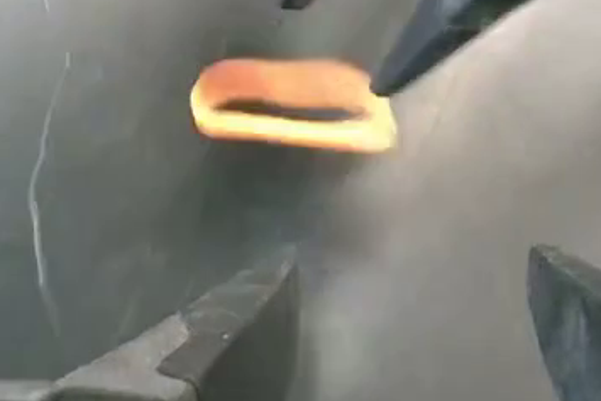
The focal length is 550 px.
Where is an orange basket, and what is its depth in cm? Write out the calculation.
Location: (292, 83)
Edges: (192, 90), (389, 111)
Size in pixels = √((389 − 192)² + (111 − 90)²) = 198 px
Real size ≈ 7.3 cm
Distance from the camera = focal length × real size ÷ size in pixels = 550 × 7.3 ÷ 198 = 20.3 cm
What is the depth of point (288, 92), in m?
0.204
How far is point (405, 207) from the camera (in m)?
0.223
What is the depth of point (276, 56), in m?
0.230
